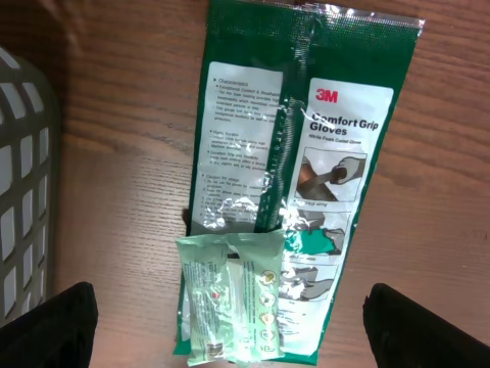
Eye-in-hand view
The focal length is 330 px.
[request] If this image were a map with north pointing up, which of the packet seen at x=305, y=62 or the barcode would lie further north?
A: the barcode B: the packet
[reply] B: the packet
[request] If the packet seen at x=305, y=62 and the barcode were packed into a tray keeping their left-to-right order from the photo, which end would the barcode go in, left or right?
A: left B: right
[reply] A: left
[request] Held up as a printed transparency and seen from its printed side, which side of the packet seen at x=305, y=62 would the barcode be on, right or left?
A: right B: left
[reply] B: left
